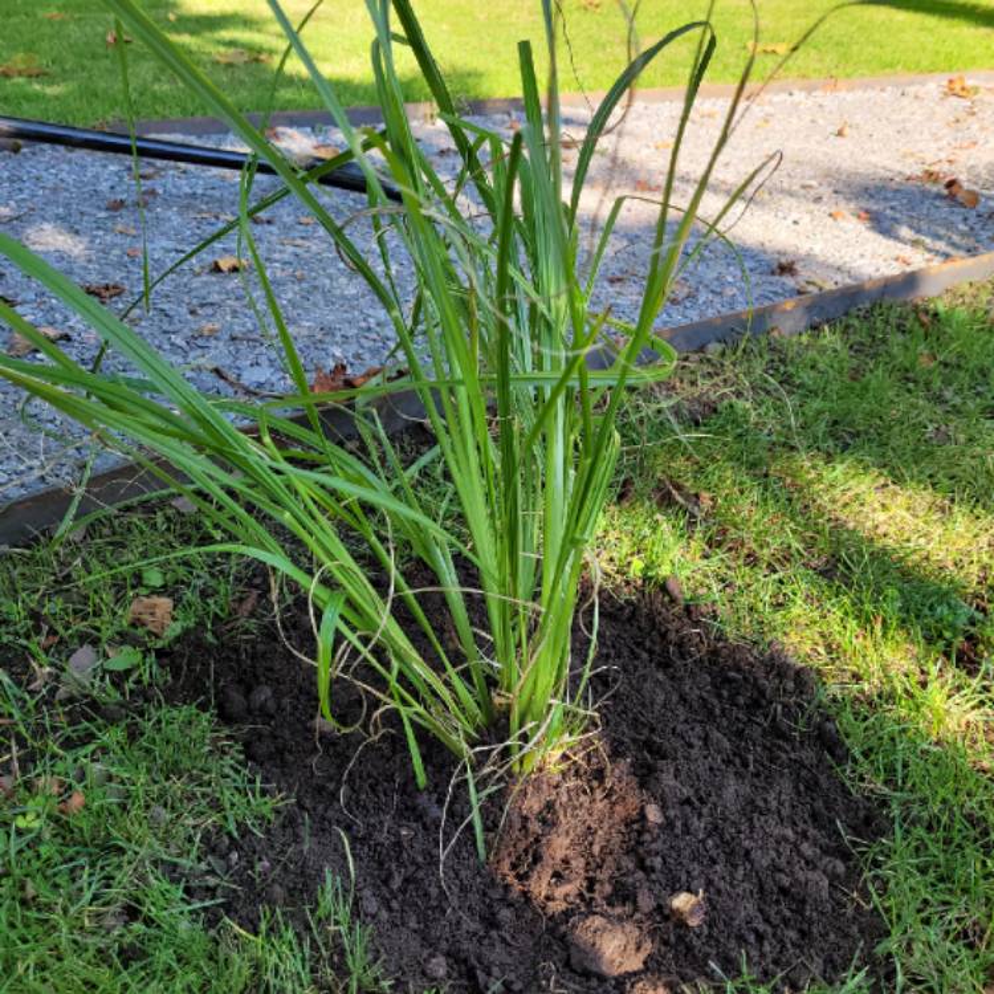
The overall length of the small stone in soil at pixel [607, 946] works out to 65mm.
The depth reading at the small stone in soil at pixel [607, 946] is 1163mm.
